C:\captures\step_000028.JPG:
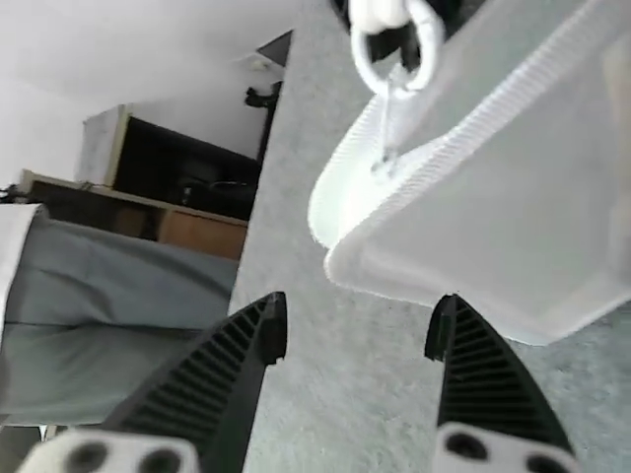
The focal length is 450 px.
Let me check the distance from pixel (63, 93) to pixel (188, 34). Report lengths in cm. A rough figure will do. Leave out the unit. 46
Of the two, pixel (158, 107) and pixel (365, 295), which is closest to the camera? pixel (365, 295)
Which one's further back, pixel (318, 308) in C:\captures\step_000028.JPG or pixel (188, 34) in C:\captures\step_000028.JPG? pixel (188, 34) in C:\captures\step_000028.JPG
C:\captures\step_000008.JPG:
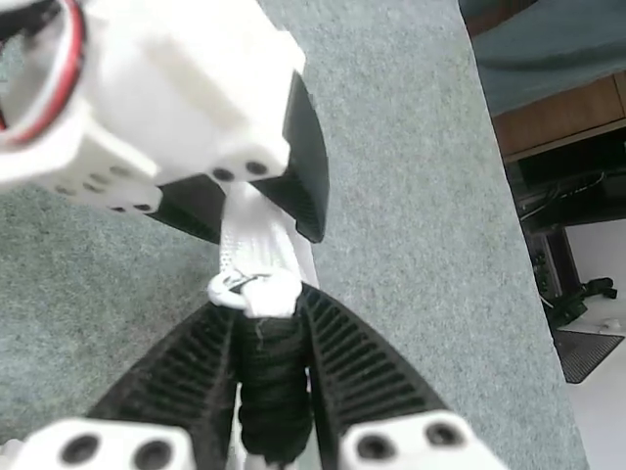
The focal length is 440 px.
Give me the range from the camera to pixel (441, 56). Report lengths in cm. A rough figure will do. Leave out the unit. 50
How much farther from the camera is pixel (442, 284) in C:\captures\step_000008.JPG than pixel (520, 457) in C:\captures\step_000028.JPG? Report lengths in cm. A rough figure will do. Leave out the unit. 38
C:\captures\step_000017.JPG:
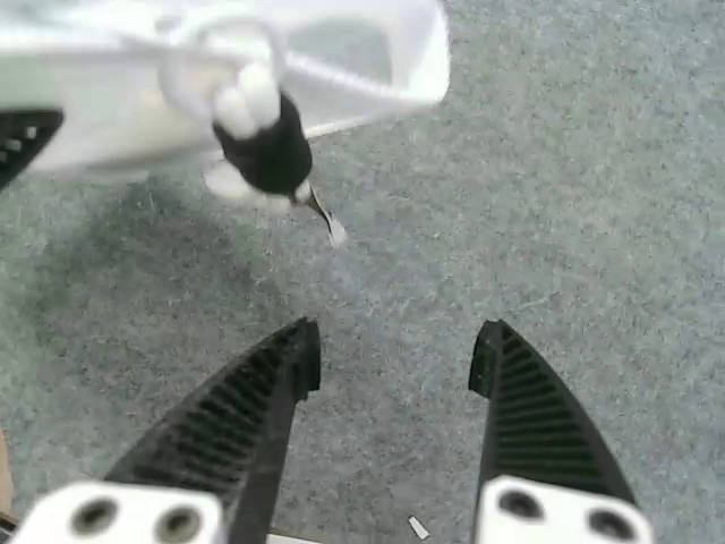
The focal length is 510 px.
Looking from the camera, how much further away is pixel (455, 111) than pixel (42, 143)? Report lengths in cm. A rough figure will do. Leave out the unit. 19
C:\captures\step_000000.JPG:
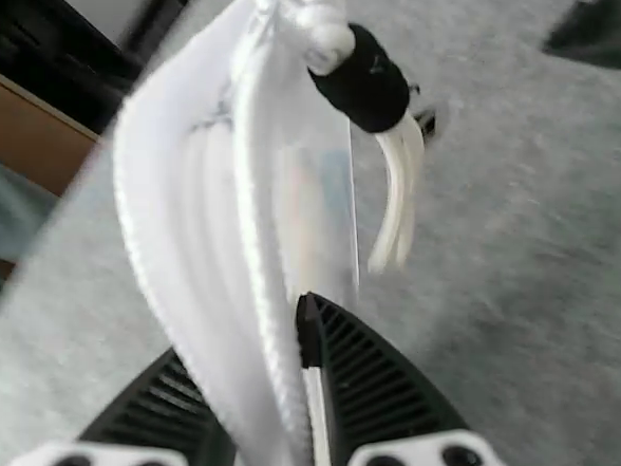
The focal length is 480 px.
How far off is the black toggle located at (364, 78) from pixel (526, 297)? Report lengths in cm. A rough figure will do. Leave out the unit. 21
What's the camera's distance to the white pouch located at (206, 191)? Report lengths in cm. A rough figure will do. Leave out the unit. 10
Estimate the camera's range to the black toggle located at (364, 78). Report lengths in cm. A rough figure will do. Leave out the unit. 11
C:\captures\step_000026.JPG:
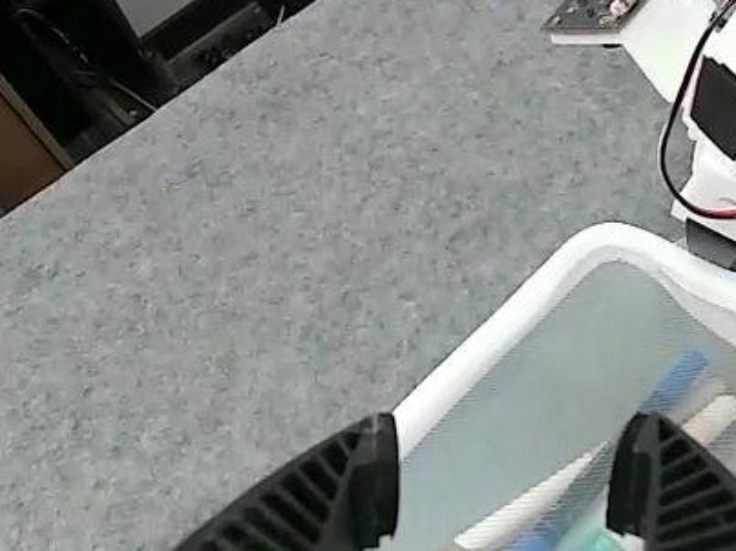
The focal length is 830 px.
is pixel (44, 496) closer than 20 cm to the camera Nope.
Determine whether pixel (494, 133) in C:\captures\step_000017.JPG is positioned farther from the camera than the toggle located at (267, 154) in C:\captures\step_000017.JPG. Yep.
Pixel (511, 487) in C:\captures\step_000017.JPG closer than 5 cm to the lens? Nope.
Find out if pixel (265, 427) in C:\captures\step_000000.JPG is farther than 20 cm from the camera Nope.
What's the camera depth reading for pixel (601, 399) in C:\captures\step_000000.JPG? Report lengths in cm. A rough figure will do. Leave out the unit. 24
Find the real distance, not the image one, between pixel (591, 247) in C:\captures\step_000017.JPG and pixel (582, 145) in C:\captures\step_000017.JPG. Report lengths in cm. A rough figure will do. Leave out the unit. 6
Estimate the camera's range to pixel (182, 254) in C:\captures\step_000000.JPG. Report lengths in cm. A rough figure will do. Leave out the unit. 9
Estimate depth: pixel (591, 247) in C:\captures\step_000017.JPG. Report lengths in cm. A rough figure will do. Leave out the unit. 32
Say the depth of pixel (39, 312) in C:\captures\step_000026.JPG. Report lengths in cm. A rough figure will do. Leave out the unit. 46
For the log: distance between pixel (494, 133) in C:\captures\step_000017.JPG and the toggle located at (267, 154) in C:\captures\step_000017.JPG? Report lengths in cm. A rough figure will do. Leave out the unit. 24
